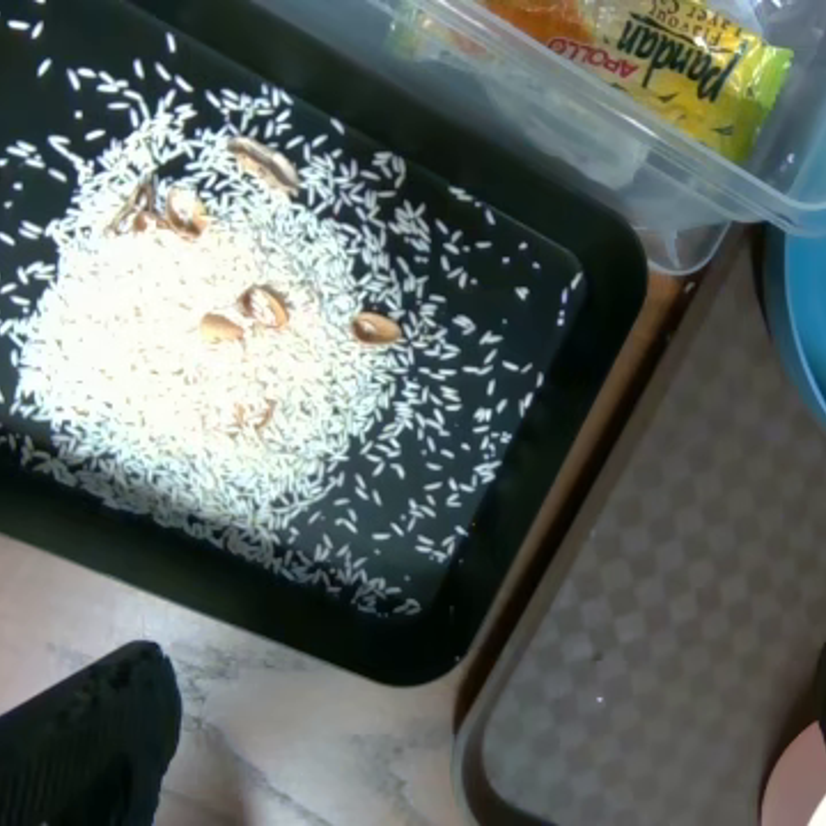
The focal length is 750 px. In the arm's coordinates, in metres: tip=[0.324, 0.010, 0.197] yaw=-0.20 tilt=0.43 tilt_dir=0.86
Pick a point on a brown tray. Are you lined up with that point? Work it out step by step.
Brown tray: pixel (714, 577)
Spot straight below the gripper: (376, 458)
Error right in the image ≈ 0.148 m
Error up in the image ≈ -0.056 m
Image right, in the arm's axes = (cos(yaw), sin(yaw)) = (cos(-0.20), sin(-0.20)) = (0.980, -0.199)
Image up, in the arm's axes = (-sin(yaw), cos(yaw)) = (0.199, 0.980)
Move = error right × image right + error up × image up = 0.148 × (0.980, -0.199) + (-0.056) × (0.199, 0.980) = (0.134, -0.084) m
Goal = tip + move = (0.324, 0.010) + (0.134, -0.084) = (0.458, -0.074) m
Distance to move = √(0.134² + (-0.084)²) = 0.158 m
Lined up (within 0.02 m)? 0.158 ≥ 0.02, so no
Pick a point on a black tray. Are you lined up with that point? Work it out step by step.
Black tray: pixel (558, 471)
Spot straight below the gripper: (376, 458)
Error right in the image ≈ 0.069 m
Error up in the image ≈ -0.004 m
Image right, in the arm's axes = (cos(yaw), sin(yaw)) = (cos(-0.20), sin(-0.20)) = (0.980, -0.199)
Image up, in the arm's axes = (-sin(yaw), cos(yaw)) = (0.199, 0.980)
Move = error right × image right + error up × image up = 0.069 × (0.980, -0.199) + (-0.004) × (0.199, 0.980) = (0.067, -0.018) m
Goal = tip + move = (0.324, 0.010) + (0.067, -0.018) = (0.391, -0.008) m
Distance to move = √(0.067² + (-0.018)²) = 0.069 m
Lined up (within 0.02 m)? 0.069 ≥ 0.02, so no
